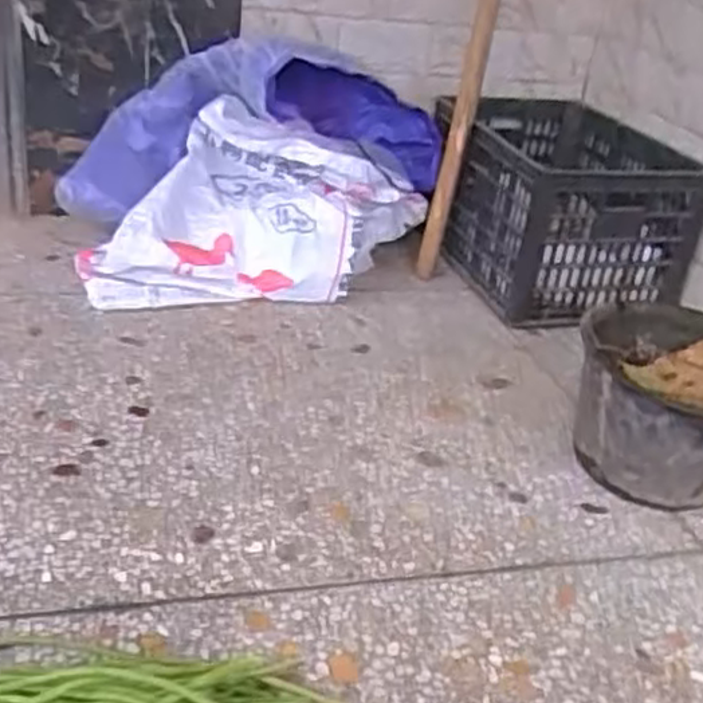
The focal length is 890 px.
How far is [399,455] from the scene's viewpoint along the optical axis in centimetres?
117.0

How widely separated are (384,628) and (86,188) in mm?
917

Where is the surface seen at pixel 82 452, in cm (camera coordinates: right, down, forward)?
(-33.1, 12.5, 107.8)

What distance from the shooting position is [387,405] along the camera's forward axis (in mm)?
1271

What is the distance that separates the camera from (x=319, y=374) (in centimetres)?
131.6

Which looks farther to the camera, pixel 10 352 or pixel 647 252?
pixel 647 252

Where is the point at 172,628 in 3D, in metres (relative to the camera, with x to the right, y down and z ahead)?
(-0.177, 0.274, 0.867)

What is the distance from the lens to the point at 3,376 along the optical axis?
119.4 cm

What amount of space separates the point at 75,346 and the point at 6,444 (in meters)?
0.244

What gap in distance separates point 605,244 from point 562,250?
0.256ft

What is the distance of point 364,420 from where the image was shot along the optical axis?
123.1cm

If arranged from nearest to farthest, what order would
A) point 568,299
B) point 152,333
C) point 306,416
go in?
point 306,416 → point 152,333 → point 568,299

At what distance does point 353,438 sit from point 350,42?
0.835 meters

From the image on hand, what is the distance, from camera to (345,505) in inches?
42.03

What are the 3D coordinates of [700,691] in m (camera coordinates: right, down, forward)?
(0.345, 0.336, 0.889)

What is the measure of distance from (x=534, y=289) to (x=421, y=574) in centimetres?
66.8

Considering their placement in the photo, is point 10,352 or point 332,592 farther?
point 10,352

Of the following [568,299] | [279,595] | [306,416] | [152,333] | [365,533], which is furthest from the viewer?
[568,299]

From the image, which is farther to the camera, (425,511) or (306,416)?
(306,416)

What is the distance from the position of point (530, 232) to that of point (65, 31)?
838mm

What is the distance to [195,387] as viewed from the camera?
1.234m

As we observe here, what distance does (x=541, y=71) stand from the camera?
1.778 metres

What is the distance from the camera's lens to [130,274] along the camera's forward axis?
55.86 inches
